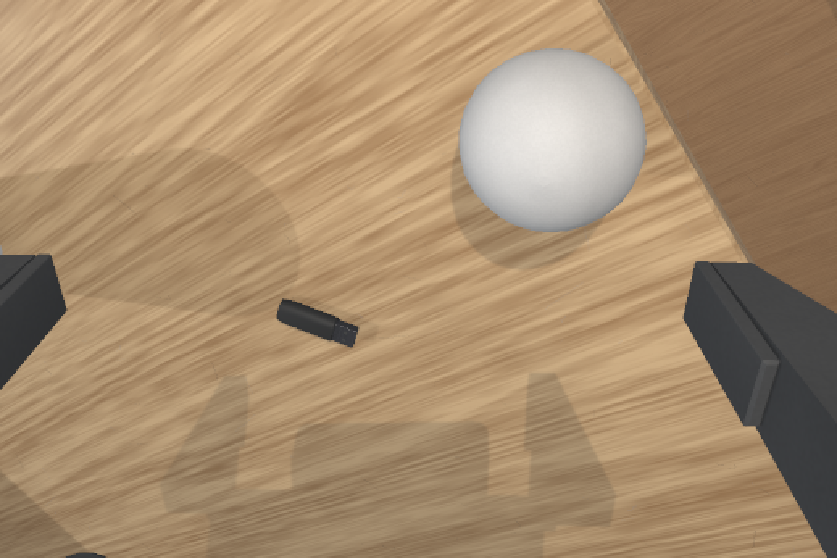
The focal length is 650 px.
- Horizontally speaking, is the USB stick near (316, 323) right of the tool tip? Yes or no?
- No
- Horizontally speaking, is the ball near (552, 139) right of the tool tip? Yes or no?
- Yes
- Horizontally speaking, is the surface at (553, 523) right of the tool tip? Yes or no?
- Yes
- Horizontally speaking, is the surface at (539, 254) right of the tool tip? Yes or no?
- Yes
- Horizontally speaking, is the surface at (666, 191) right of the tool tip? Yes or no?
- Yes
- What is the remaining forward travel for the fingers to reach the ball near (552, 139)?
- Approximately 0.098 m
